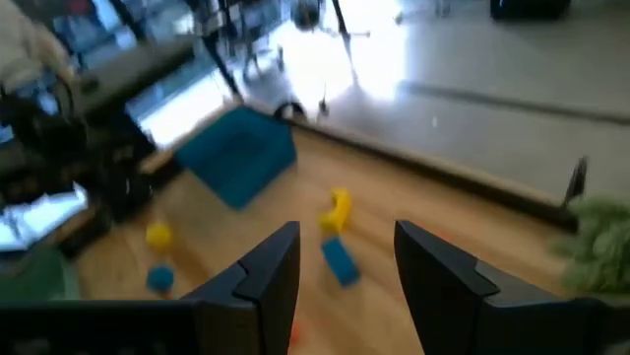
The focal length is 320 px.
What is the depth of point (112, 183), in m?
0.68
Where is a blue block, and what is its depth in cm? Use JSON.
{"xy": [239, 153], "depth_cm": 72.6}
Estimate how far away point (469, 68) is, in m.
2.15
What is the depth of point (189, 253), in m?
0.55
